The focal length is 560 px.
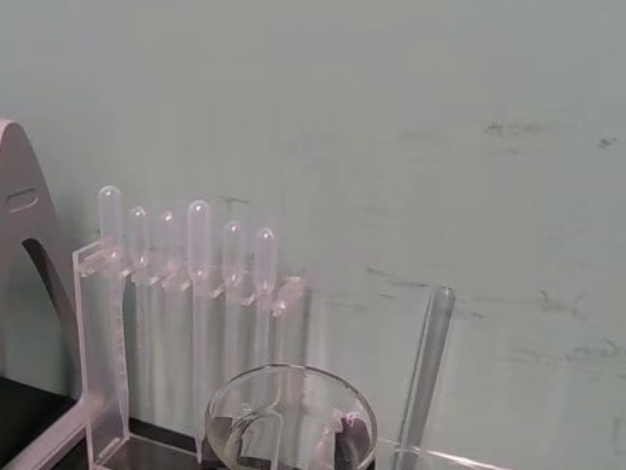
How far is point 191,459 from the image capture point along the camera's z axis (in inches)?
17.06

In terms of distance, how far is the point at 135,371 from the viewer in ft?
1.521

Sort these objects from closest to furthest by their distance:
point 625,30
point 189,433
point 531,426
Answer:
point 625,30 → point 531,426 → point 189,433

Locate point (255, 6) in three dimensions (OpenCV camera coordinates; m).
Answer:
(-0.037, -0.142, 0.354)

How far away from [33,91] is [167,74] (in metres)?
0.122

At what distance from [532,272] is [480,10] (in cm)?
15.5

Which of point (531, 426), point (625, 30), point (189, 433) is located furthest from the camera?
point (189, 433)

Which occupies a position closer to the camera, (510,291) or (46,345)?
(510,291)

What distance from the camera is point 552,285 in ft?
1.151

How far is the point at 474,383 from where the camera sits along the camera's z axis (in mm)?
384

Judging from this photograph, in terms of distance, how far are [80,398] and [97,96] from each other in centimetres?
28.1

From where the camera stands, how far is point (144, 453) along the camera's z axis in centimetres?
43.5

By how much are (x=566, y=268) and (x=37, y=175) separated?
1.119 ft

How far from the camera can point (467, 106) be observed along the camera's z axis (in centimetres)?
33.6

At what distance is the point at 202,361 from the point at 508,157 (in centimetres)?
26.9

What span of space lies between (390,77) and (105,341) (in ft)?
0.895

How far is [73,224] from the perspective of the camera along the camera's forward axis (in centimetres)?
44.8

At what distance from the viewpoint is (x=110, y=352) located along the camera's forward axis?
0.414 m

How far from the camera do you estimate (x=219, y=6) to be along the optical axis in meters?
0.361

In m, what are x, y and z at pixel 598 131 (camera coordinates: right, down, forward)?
(0.154, -0.055, 0.321)

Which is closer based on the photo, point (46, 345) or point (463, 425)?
point (463, 425)

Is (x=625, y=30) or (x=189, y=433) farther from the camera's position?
(x=189, y=433)

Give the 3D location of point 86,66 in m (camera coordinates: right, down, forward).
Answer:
(-0.166, -0.124, 0.401)
